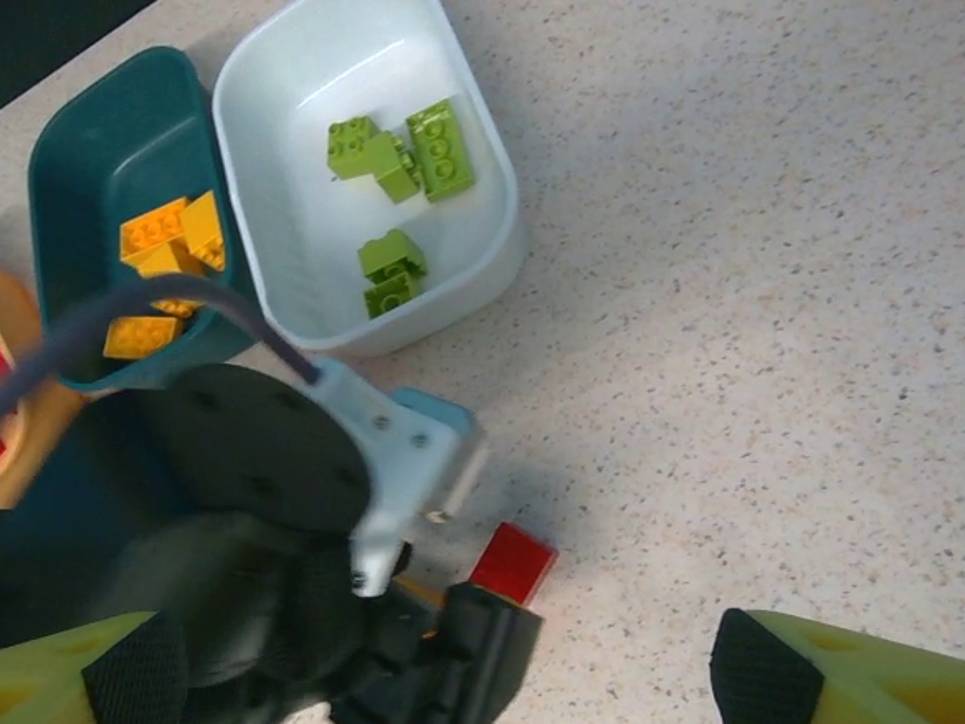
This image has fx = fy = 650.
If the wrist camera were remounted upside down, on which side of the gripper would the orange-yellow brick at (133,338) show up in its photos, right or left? Right
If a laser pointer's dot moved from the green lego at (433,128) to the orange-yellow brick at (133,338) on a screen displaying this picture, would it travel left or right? Left
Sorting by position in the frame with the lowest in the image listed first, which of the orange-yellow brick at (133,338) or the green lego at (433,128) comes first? The orange-yellow brick
